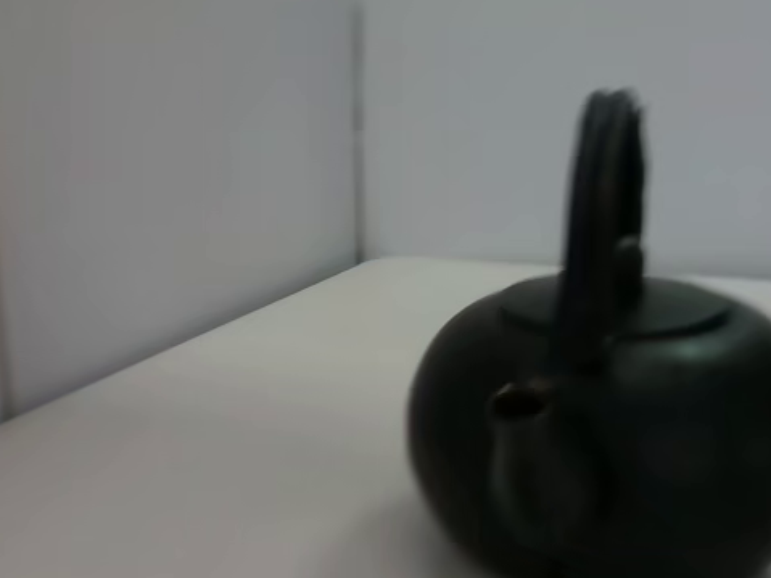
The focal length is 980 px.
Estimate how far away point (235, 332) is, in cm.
64.1
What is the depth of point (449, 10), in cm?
75.0
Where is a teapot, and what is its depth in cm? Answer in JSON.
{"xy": [615, 458], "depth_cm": 27.5}
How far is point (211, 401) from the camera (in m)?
0.515
